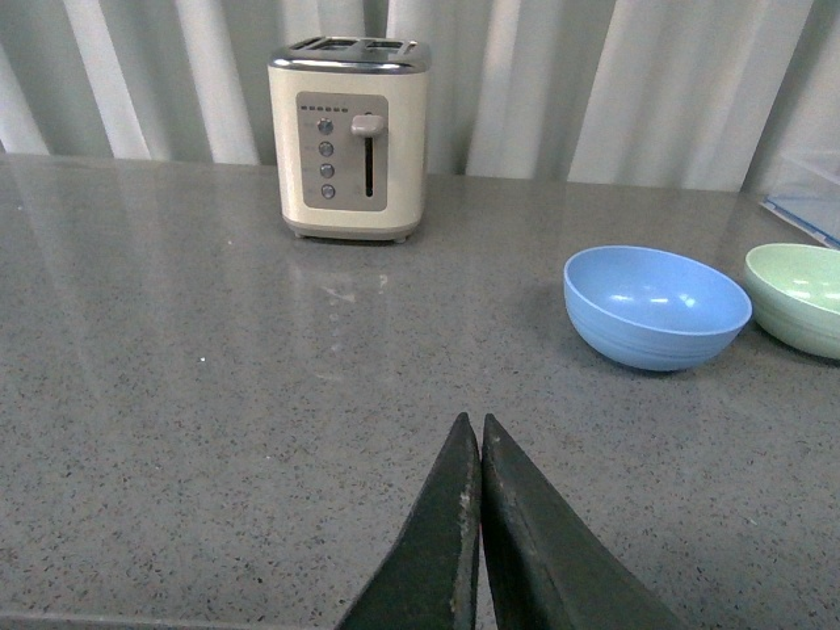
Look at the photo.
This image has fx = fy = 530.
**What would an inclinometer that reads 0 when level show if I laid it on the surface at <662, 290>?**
60°.

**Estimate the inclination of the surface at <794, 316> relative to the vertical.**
16°.

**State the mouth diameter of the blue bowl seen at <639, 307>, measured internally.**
126 mm.

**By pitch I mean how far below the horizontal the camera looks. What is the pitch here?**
32°.

